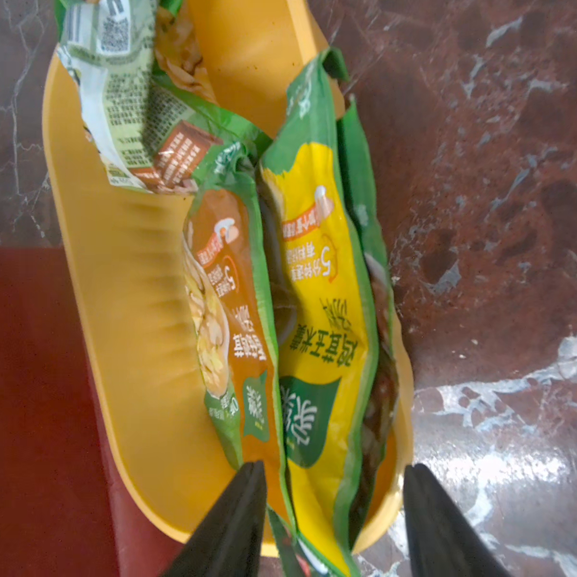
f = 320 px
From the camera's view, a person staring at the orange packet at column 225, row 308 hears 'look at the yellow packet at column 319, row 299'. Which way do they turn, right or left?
right

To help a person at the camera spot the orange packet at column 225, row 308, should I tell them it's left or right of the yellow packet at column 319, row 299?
left

